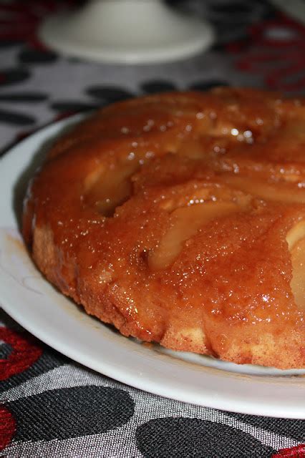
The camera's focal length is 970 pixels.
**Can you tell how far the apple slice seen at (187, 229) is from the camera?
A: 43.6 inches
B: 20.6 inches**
B

